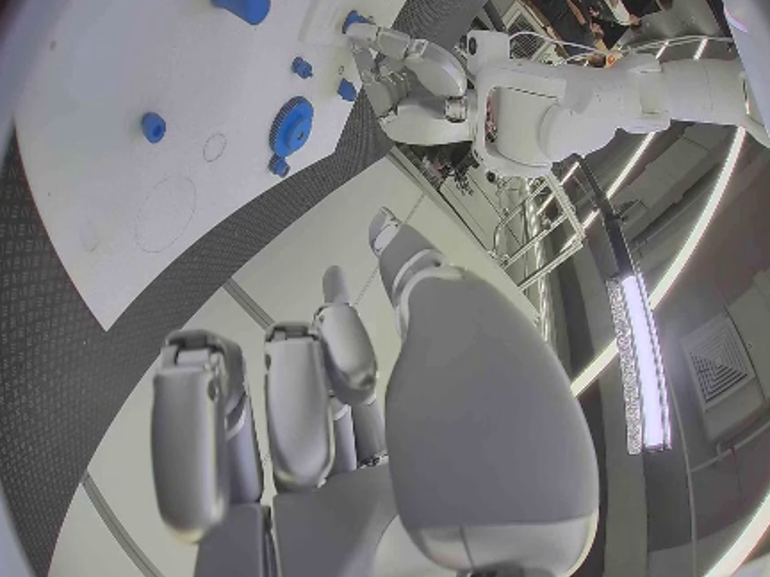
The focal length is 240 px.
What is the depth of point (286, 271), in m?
1.08
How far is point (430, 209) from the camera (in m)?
1.29
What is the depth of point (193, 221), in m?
0.18
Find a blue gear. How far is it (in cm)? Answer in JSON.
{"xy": [293, 125], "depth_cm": 21.7}
